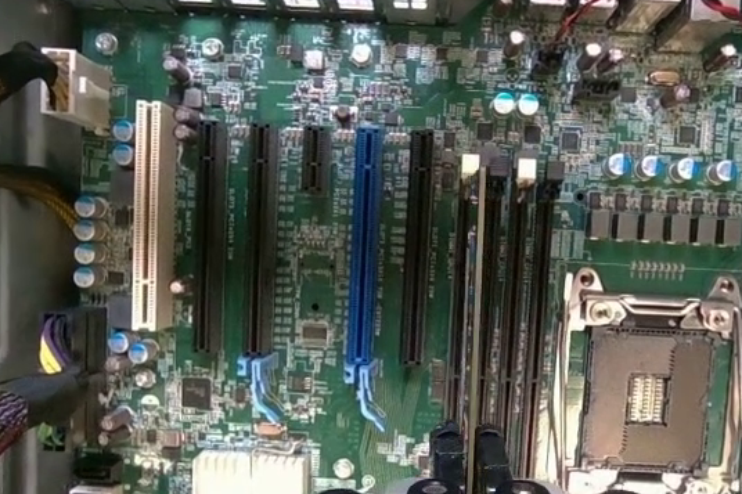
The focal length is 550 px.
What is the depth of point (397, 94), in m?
0.21
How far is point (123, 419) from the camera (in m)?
0.22
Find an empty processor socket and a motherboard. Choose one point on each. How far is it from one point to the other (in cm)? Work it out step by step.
Empty processor socket: pixel (649, 393), depth ~ 21.8 cm
Motherboard: pixel (312, 300), depth ~ 21.9 cm
Offset across the image ~ 14.0 cm
Depth offset = 21.9 - 21.8 = 0.1 cm
Distance = sqrt(offset across the image**2 + depth offset**2) = sqrt(14.0**2 + 0.1**2) = 14.0 cm
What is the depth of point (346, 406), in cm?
22.1
